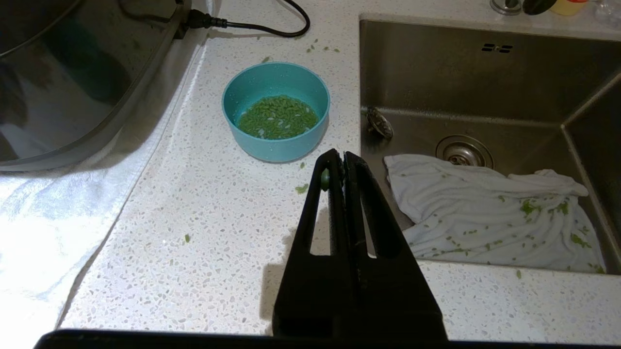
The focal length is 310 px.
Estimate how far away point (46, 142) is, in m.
0.23
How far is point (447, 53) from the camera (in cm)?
50.8
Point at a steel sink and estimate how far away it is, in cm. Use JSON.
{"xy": [484, 72], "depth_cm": 52.9}
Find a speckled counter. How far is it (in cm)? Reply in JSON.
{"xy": [194, 208], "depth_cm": 29.5}
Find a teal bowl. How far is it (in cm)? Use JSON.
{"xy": [276, 82], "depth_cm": 34.5}
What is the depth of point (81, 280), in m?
0.26
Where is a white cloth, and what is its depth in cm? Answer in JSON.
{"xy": [494, 208], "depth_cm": 50.0}
